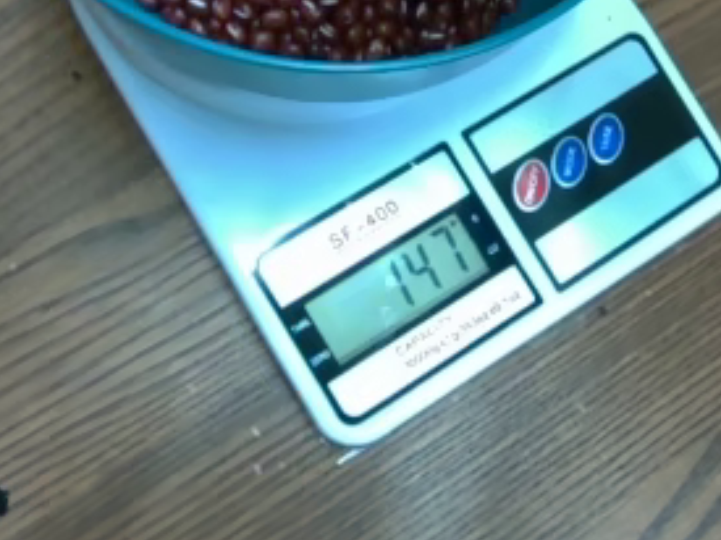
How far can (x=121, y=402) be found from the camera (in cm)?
25.3

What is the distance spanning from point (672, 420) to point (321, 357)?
111 mm

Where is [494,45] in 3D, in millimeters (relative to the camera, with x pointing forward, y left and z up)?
(170, -27, 46)

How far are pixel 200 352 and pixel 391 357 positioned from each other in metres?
0.058

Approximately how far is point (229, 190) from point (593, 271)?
0.110 meters

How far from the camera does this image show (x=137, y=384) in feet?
0.835

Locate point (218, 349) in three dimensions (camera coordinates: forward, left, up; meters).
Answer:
(0.257, 0.042, -0.023)

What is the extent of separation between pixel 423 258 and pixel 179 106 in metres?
0.083

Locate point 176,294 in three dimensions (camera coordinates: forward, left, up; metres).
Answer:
(0.260, 0.055, -0.007)

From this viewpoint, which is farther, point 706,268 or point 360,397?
point 706,268

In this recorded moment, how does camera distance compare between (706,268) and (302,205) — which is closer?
(302,205)

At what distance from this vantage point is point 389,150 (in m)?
0.249

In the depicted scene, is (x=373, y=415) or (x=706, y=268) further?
(x=706, y=268)

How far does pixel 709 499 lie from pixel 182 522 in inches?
6.14

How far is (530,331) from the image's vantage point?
9.85 inches

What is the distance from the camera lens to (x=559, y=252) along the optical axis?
0.830ft

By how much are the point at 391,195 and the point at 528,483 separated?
9.4 cm

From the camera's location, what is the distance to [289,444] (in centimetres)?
25.4

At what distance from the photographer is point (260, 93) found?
20.5 cm

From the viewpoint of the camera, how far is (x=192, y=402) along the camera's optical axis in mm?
255

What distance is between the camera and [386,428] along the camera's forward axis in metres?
0.243
